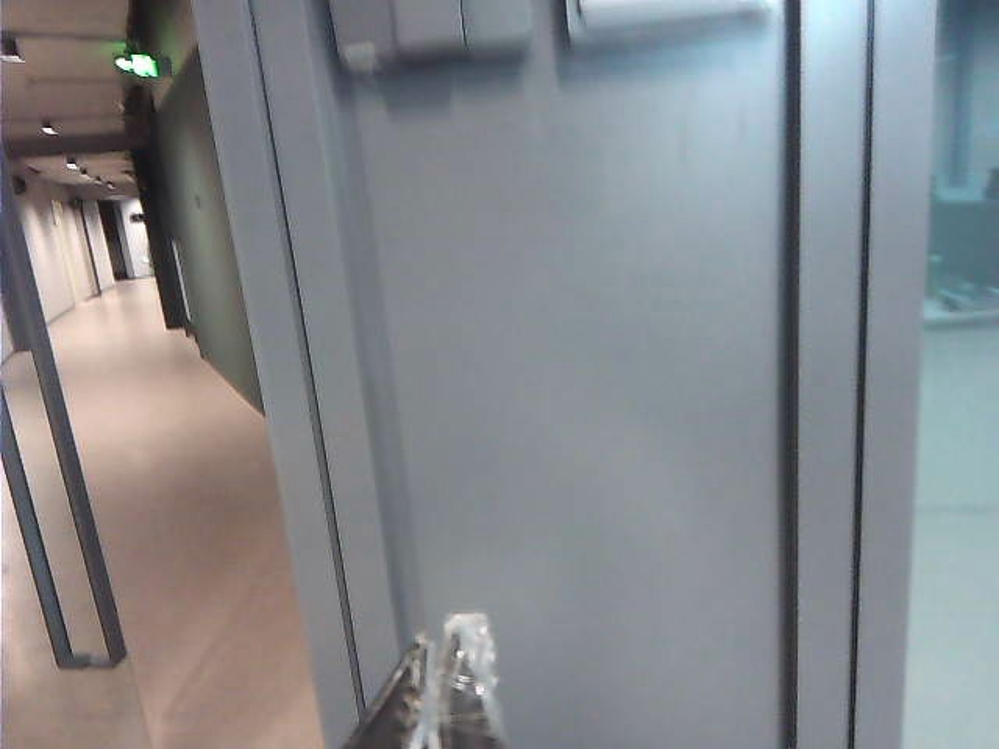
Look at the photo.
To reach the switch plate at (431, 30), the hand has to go left.
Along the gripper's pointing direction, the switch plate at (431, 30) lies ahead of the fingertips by 27.5 cm.
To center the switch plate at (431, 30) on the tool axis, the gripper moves 3.0 cm to the left and 4.7 cm up.
